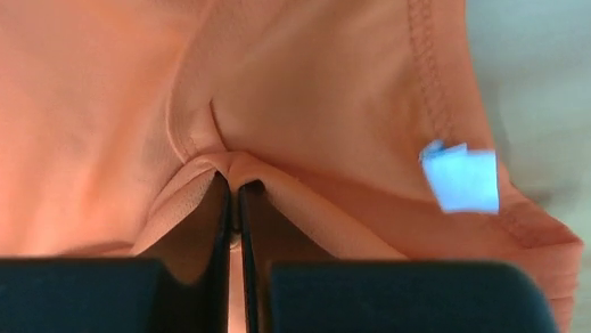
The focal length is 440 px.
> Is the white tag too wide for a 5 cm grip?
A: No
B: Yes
A
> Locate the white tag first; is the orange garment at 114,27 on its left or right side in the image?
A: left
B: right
A
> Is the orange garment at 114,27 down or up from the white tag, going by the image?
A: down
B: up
B
